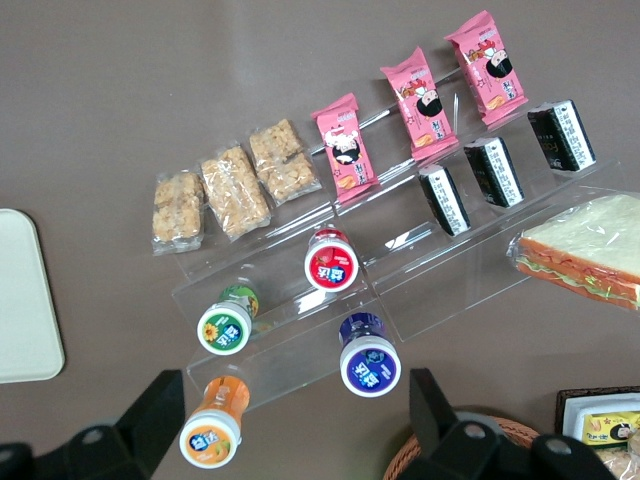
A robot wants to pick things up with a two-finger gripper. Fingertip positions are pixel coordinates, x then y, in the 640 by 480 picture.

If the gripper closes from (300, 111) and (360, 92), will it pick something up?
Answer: No

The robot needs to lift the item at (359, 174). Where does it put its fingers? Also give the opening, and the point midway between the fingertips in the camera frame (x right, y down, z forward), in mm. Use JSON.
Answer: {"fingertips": [[320, 161], [369, 144]], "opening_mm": 68, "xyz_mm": [27, -115, 503]}

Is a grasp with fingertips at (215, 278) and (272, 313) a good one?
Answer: No

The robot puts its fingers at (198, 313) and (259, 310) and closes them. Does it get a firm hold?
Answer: Yes

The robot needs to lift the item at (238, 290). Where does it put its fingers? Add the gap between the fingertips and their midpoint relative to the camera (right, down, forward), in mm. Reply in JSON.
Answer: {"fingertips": [[200, 303], [258, 336]], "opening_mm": 75, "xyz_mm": [-107, 90, 436]}

